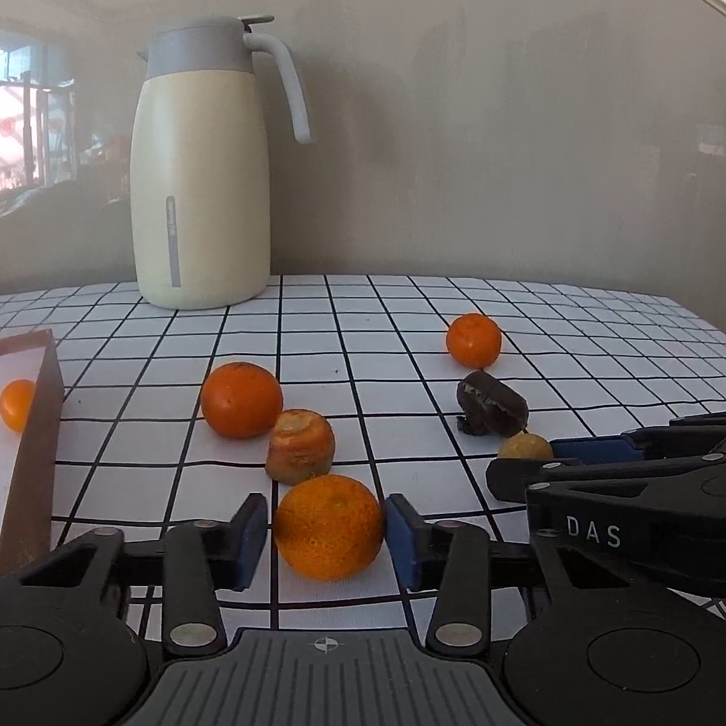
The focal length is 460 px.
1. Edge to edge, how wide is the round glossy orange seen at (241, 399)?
Approximately 1.7 in.
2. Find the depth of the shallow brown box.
The depth is 5.0 in.
